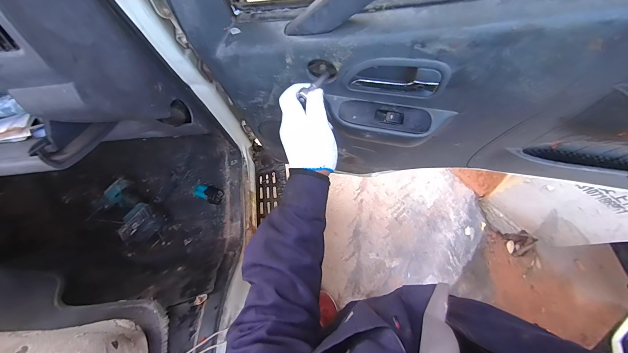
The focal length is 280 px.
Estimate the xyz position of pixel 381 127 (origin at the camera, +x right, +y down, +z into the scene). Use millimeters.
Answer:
(109, -79, 453)

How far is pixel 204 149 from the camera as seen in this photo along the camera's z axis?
931 mm

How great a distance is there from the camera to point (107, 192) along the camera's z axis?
2.810 feet

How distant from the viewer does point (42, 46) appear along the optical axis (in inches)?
12.88

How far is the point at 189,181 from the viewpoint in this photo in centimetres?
91.7

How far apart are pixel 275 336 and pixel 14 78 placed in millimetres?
448

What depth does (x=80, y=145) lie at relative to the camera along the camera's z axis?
485 mm

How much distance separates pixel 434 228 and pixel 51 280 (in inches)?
55.02

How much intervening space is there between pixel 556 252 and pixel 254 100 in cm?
169.8

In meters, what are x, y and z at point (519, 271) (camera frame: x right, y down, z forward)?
(1.056, 0.487, 1.442)

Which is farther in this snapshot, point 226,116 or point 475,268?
point 475,268

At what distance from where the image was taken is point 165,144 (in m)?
0.951

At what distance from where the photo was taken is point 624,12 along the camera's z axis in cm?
27.5

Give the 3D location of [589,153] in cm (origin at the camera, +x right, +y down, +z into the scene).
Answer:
(50.7, -4.3, 51.7)

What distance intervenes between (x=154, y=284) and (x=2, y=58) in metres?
0.610

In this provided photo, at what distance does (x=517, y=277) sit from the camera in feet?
4.728

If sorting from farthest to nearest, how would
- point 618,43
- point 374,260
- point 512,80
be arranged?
point 374,260, point 512,80, point 618,43

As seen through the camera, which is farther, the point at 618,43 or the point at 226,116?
the point at 226,116

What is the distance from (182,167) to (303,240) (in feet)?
2.236

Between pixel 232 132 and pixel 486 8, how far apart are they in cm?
70.6

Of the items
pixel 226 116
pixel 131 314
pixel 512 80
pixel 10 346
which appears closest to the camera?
pixel 512 80

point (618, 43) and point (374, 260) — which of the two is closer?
point (618, 43)

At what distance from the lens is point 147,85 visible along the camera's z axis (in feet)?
1.714
